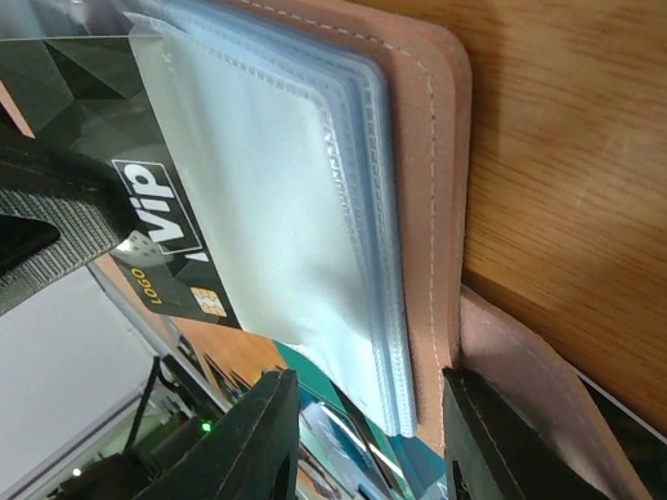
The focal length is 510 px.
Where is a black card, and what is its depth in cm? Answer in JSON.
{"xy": [77, 90], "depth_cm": 10.4}
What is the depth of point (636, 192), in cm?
5.0
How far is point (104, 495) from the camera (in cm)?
41.1
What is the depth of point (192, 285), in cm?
13.7
